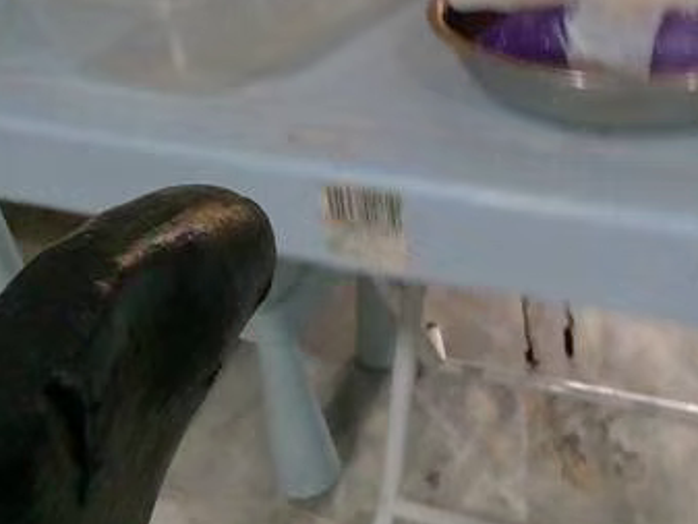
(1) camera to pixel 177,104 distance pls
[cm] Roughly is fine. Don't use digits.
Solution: Thirty-five centimetres.
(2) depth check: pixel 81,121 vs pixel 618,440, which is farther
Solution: Pixel 618,440.
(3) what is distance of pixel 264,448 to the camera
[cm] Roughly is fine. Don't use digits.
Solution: One hundred twelve centimetres.
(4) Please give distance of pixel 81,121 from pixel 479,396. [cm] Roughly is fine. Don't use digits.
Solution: Eighty-nine centimetres.
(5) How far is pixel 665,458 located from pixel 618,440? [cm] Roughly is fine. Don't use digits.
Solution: Six centimetres.
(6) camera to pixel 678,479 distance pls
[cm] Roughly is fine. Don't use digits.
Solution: Ninety-nine centimetres.
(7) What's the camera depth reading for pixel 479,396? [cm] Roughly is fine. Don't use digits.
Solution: One hundred fifteen centimetres.
